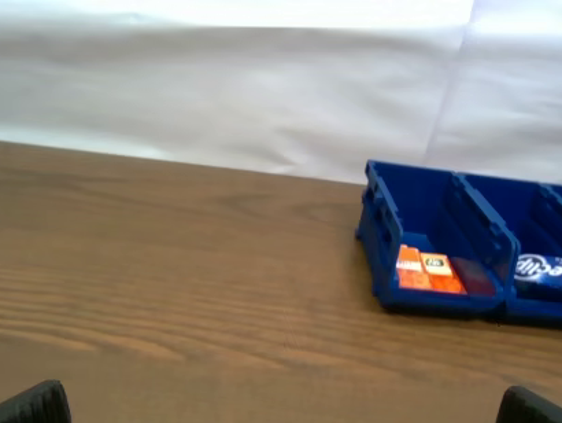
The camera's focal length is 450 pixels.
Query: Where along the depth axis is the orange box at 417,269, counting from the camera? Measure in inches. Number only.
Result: 15.5
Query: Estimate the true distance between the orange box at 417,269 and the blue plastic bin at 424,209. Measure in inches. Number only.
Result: 4.8
